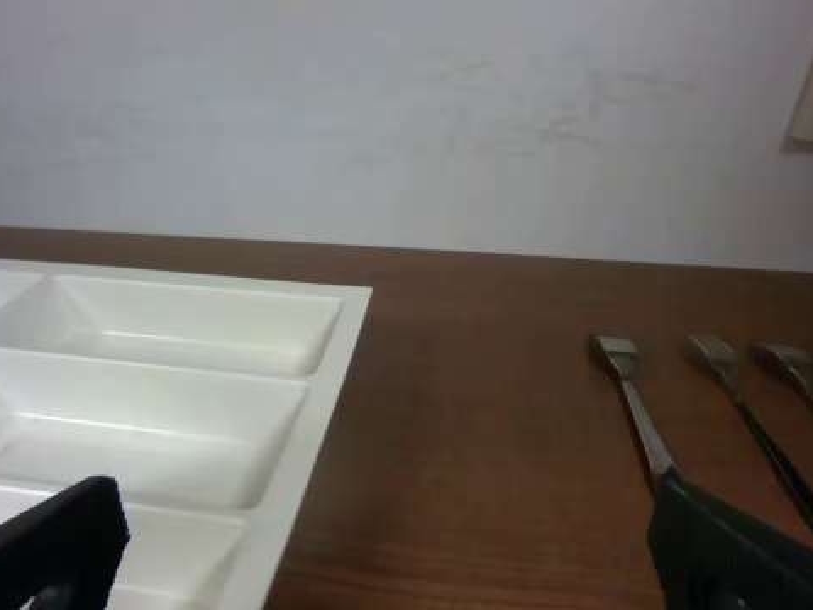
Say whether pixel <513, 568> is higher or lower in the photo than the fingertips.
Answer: lower
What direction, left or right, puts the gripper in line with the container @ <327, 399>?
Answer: left
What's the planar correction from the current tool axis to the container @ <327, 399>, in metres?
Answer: 0.031 m left; 0.107 m down
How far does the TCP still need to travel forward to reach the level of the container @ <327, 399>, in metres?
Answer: around 0.188 m
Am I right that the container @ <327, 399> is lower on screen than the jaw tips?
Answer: no
